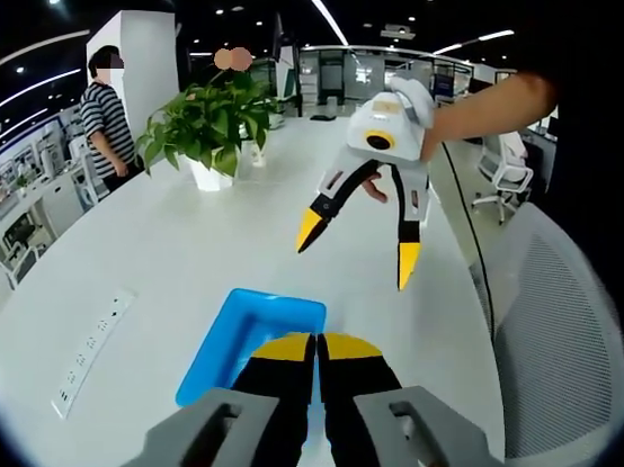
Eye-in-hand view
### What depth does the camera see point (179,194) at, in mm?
647 mm

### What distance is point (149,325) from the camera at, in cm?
28.4 cm

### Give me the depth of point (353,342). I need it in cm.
9.4 cm

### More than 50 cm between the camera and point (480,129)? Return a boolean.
false

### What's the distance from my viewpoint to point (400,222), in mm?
229 mm

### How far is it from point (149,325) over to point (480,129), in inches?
22.2 in

